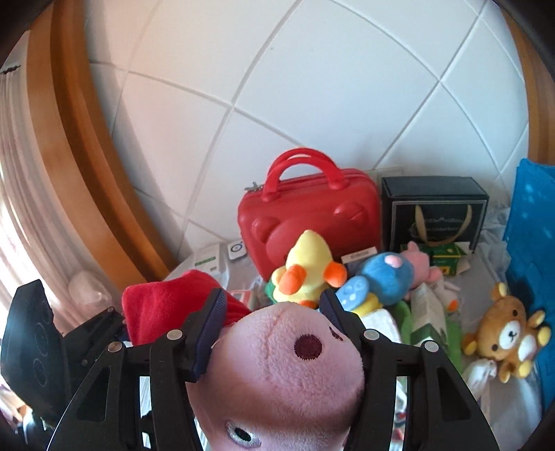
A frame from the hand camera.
pixel (146,125) camera distance: 528mm
camera range to pixel (127,147): 577mm
pixel (156,218) z-depth: 742mm
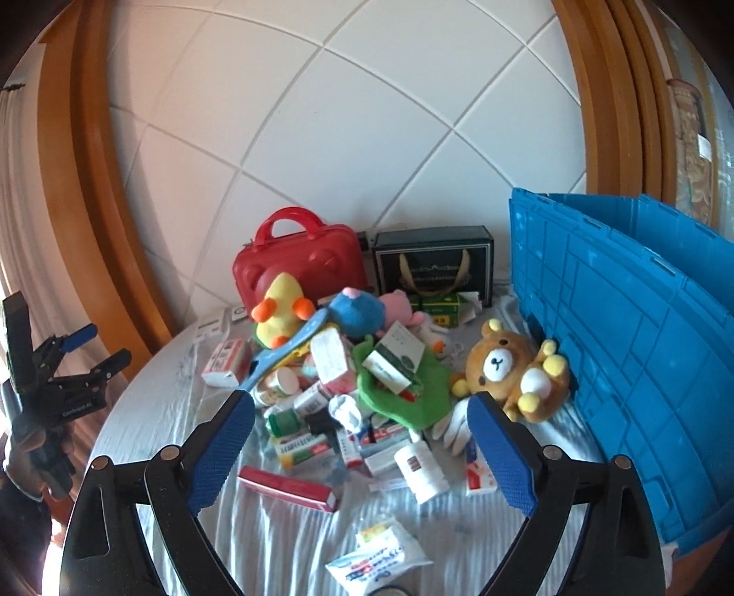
pixel (424,377) camera distance: 475mm
camera range to pixel (594,286): 236mm
pixel (367,512) z-depth: 307mm
